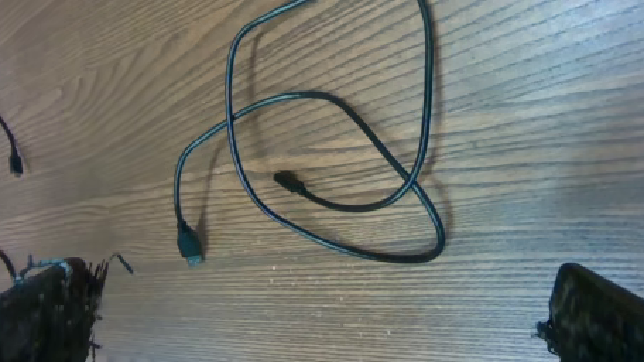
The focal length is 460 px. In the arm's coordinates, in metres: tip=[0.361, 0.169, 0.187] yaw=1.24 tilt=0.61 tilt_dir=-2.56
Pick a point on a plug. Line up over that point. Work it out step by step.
Plug: pixel (188, 241)
Spot straight below the gripper: (494, 156)
Error right in the picture ≈ -0.236 m
Error up in the picture ≈ -0.088 m
Picture right, in the arm's axes = (cos(yaw), sin(yaw)) = (cos(1.24), sin(1.24)) = (0.325, 0.946)
Picture up, in the arm's axes = (-sin(yaw), cos(yaw)) = (-0.946, 0.325)
Move = error right * picture right + error up * picture up = -0.236 * (0.325, 0.946) + (-0.088) * (-0.946, 0.325) = (0.007, -0.252) m
Goal = tip + move = (0.361, 0.169) + (0.007, -0.252) = (0.368, -0.083) m
Distance to move = sqrt(0.007^2 + (-0.252)^2) = 0.252 m
Lined up already (within 0.02 m)? 0.252 >= 0.02, so no
